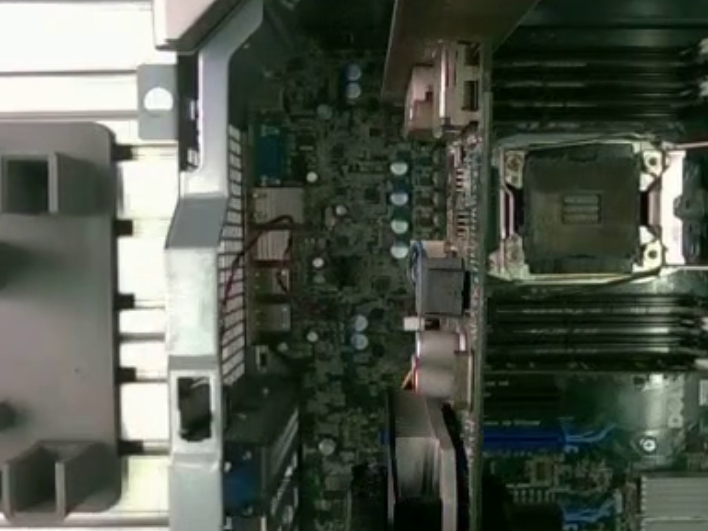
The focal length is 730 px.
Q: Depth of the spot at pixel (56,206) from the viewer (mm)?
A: 350 mm
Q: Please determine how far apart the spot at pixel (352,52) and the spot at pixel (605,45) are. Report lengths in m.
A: 0.127 m
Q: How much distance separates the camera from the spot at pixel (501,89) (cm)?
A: 35.9 cm
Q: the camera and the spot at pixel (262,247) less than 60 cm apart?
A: Yes
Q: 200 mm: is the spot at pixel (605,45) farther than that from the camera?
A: Yes
